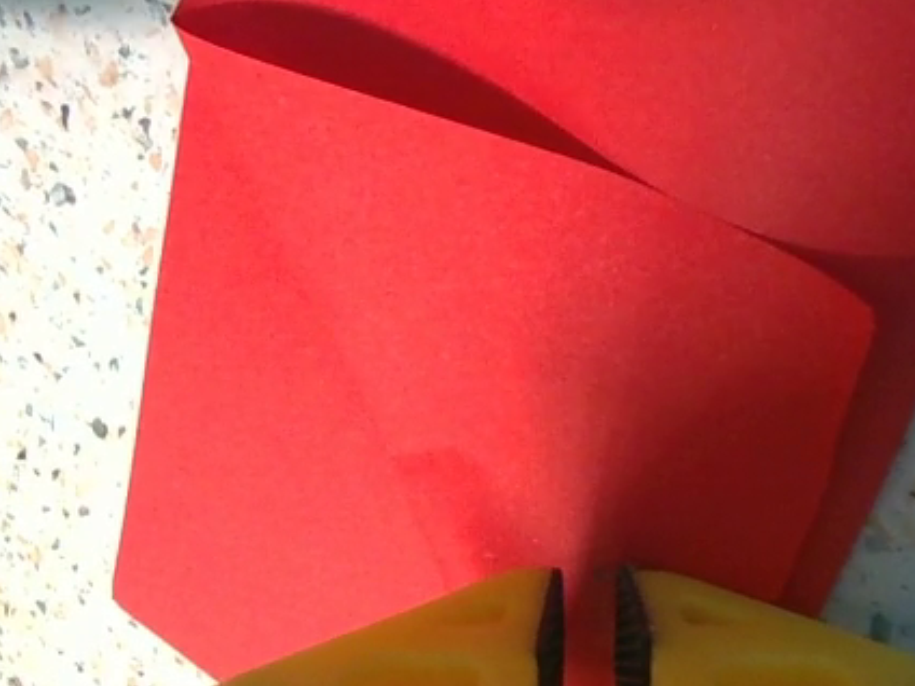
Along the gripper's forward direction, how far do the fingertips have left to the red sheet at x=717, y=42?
Approximately 1.4 centimetres.
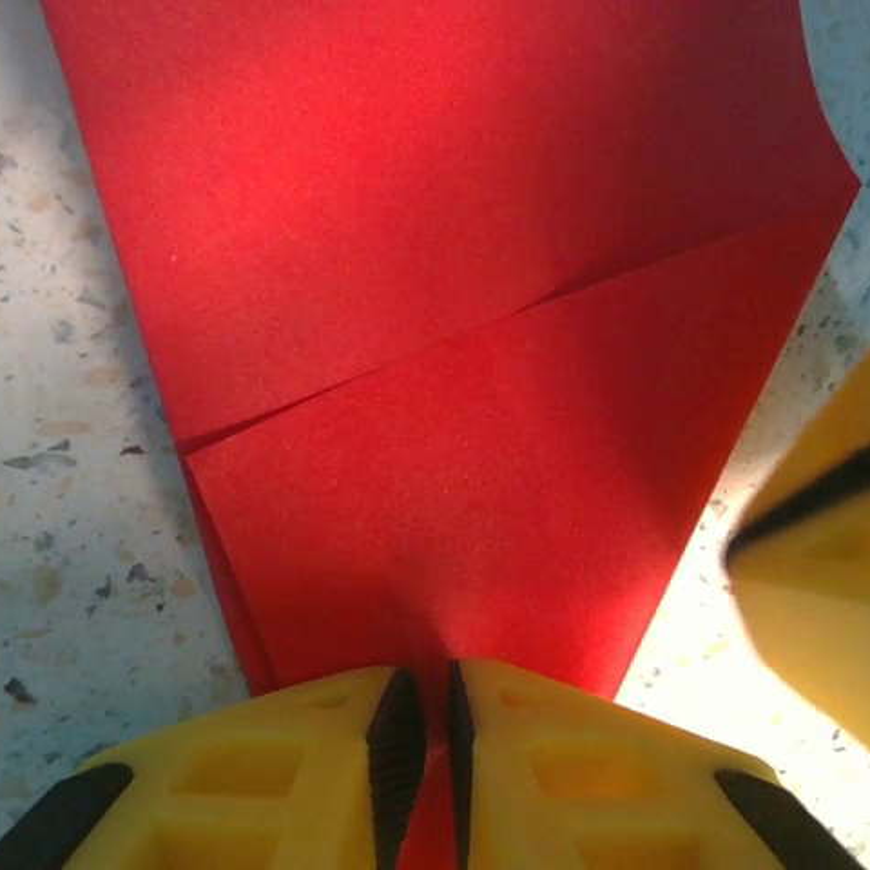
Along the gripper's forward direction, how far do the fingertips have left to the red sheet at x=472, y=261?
Approximately 2.0 centimetres.
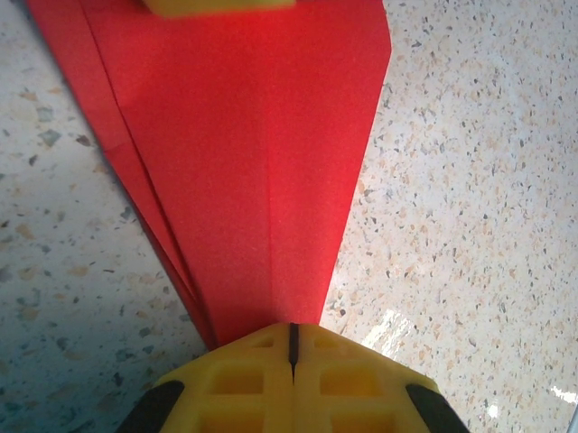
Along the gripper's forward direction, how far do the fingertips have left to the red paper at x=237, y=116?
Approximately 2.0 centimetres.
